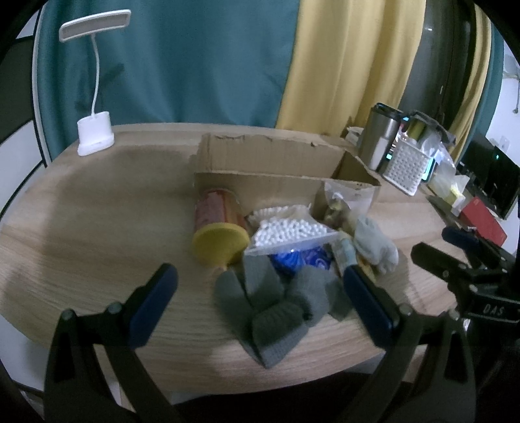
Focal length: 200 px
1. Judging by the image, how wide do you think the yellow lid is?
Probably around 5.2cm.
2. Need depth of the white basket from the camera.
Maybe 36.7cm.
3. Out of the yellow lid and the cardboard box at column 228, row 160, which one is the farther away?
The cardboard box is deeper.
